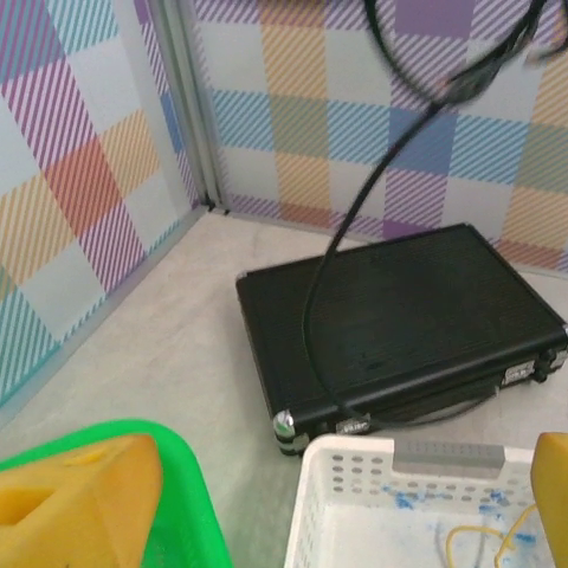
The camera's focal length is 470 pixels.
Query: Give the along-axis distance from the fingertip plane to the white basket at [348, 473]. Measure in cm.
Result: 19.0
Query: The black case at [407, 314], relative to the gripper: left side or right side?
Result: right
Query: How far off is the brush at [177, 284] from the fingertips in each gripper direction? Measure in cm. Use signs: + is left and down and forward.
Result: Not in this picture.
